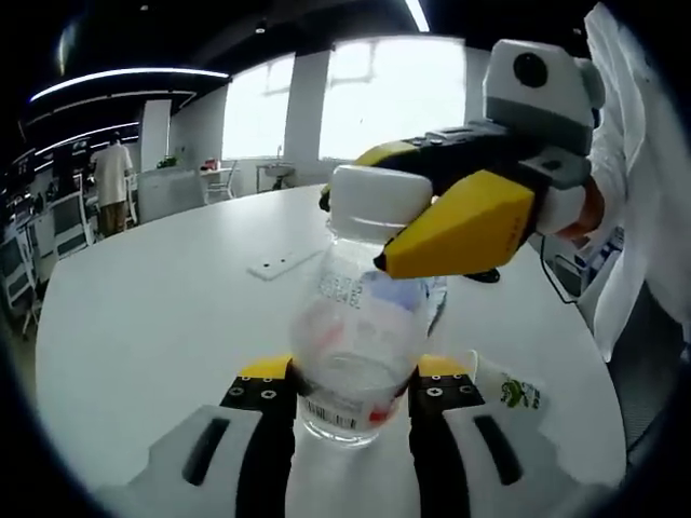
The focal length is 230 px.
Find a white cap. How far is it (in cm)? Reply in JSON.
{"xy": [375, 202], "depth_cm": 6.1}
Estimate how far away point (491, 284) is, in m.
0.376
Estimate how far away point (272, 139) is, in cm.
307.8
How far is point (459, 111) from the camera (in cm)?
190.5
